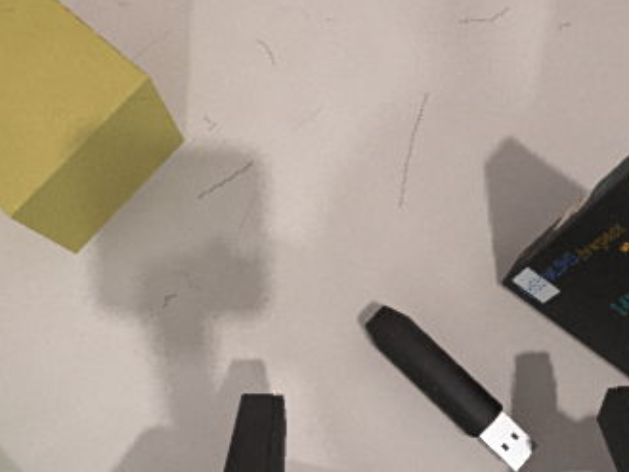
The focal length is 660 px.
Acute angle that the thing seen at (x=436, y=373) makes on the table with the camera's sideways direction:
44 deg
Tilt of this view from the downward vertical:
13 deg
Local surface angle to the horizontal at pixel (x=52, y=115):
0 deg
